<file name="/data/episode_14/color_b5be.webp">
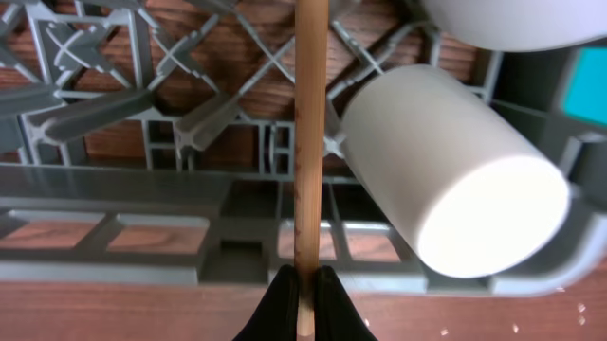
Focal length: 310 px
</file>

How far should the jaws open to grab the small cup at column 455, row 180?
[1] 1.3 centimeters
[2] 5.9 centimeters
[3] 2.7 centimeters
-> [2]
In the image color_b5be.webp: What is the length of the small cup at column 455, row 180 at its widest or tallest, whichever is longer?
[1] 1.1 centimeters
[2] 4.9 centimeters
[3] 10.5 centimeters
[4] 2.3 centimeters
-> [3]
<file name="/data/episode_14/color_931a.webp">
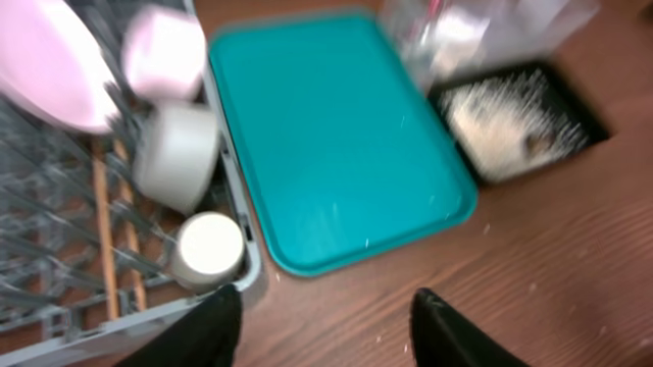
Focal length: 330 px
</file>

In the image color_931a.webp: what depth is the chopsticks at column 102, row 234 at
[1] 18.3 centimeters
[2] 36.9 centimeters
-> [2]
